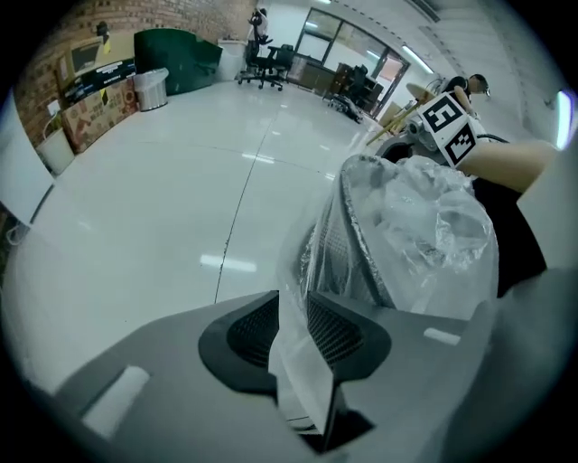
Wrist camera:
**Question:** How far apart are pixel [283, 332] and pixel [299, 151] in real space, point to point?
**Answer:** Approximately 72.8 cm.

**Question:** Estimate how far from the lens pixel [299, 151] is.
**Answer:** Around 63.9 cm.

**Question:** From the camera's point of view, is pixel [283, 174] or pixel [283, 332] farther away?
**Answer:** Pixel [283, 174] is deeper.

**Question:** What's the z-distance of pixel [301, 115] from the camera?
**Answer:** 104.0 cm from the camera.

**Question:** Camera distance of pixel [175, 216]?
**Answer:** About 30.1 cm.

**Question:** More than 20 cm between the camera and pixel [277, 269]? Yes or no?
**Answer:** yes

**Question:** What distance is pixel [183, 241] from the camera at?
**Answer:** That's 28.0 cm.

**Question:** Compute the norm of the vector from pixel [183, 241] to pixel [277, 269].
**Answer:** About 24.1 cm, straight-line.

